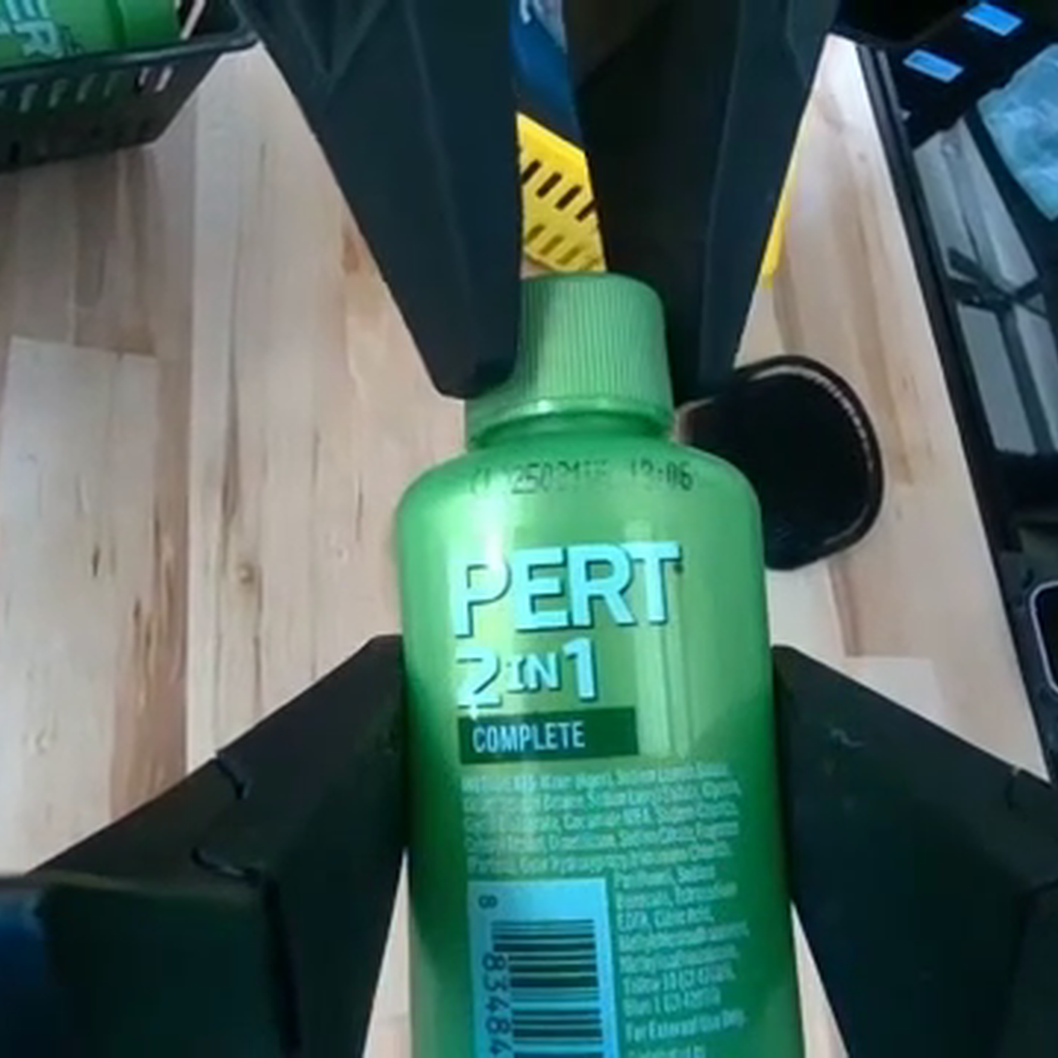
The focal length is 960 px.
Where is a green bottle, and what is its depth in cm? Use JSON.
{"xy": [598, 847], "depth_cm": 8.4}
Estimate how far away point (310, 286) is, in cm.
27.8
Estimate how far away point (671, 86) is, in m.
0.109
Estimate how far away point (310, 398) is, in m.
0.267
